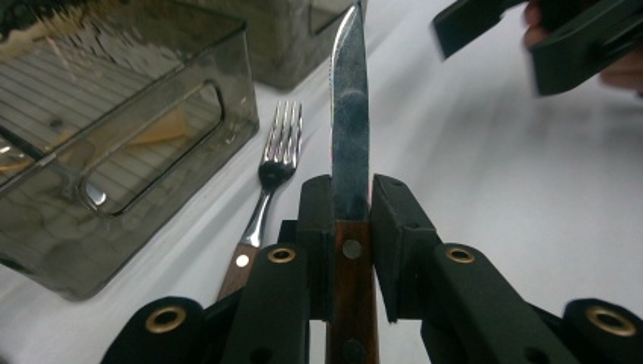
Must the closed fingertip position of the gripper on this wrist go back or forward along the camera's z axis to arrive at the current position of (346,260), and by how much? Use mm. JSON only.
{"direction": "back", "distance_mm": 30}

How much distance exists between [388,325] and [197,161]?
135 mm

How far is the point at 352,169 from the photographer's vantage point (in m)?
0.099

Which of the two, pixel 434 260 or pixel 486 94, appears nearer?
pixel 434 260

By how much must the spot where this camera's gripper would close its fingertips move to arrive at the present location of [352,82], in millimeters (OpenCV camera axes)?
(1, -42, 3)

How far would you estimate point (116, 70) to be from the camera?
0.913 ft

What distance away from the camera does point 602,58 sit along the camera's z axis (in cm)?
11.8

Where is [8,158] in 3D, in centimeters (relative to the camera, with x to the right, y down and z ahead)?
(-19.4, -1.4, 20.2)

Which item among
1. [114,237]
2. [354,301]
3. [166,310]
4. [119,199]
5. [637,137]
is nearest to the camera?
[166,310]

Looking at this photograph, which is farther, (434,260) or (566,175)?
(566,175)

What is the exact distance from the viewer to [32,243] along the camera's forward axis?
0.124 meters

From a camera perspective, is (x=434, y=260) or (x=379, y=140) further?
(x=379, y=140)

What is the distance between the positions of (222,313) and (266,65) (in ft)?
0.733

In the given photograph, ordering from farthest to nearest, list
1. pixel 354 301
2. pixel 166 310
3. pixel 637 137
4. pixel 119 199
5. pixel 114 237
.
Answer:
pixel 637 137 > pixel 119 199 > pixel 114 237 > pixel 354 301 > pixel 166 310

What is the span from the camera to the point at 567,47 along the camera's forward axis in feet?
0.376

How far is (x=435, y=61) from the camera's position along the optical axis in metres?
0.300

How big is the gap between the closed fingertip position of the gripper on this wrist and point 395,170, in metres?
0.113

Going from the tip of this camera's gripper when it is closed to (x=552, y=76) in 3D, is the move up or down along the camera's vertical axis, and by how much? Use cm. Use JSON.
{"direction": "up", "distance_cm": 4.6}

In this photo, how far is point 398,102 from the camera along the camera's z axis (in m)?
0.263

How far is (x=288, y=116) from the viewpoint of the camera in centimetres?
25.0

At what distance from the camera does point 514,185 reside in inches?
8.41

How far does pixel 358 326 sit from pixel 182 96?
13.5 cm

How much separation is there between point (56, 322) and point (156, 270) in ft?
0.154

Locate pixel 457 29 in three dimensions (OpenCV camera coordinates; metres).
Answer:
(0.076, -0.085, 0.183)

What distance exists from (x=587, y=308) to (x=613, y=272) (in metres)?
0.170

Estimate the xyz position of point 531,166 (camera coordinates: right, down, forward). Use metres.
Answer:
(0.144, -0.011, 0.224)

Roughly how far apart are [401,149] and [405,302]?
170mm
